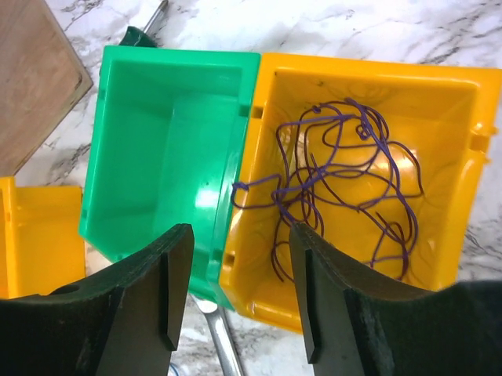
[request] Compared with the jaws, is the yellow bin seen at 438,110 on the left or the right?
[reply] right
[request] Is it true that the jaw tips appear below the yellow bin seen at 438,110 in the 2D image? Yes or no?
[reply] yes
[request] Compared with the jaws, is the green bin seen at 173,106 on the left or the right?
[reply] left
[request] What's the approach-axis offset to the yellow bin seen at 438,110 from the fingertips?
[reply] 6.8 centimetres
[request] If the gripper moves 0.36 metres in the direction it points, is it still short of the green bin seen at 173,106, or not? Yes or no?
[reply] no
